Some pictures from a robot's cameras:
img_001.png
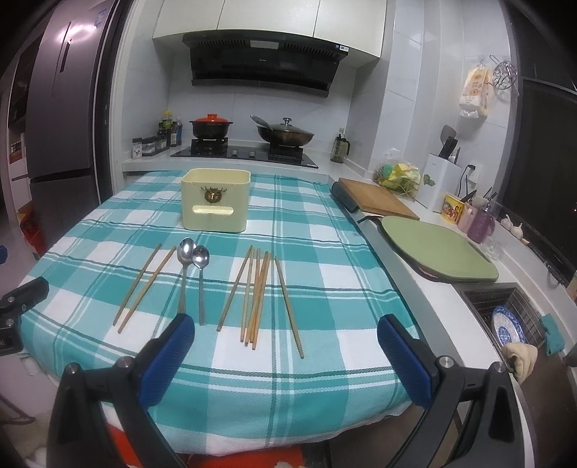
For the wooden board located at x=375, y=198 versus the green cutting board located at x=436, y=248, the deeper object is the wooden board.
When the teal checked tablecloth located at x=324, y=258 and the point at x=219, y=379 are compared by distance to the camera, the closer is the point at x=219, y=379.
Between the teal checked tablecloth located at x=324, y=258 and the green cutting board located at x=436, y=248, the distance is 12 inches.
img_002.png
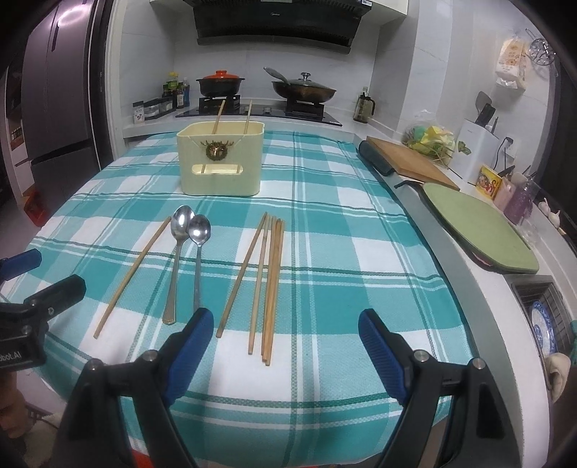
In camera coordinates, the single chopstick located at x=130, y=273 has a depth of 10 inches.
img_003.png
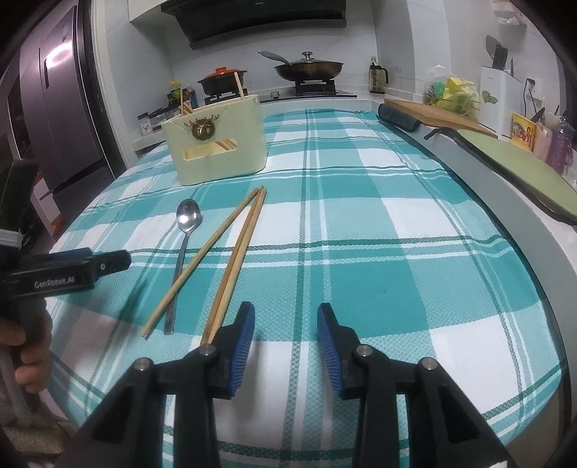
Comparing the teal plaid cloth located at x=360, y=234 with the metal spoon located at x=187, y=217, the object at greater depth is the metal spoon.
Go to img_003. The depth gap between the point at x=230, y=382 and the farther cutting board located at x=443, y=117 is 10 inches.
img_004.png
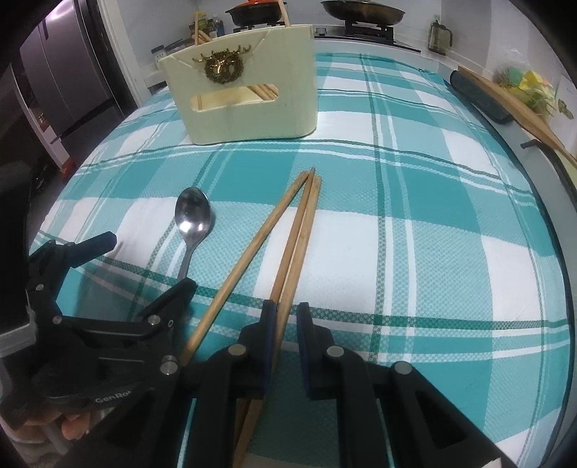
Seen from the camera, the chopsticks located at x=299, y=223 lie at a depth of 6 inches.
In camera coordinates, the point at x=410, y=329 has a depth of 4 inches.
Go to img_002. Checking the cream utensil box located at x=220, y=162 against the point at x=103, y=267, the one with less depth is the point at x=103, y=267.
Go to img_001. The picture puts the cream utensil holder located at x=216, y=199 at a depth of 18 inches.
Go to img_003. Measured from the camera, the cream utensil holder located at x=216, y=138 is 12 inches away.
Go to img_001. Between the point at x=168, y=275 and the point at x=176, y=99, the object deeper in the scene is the point at x=176, y=99.
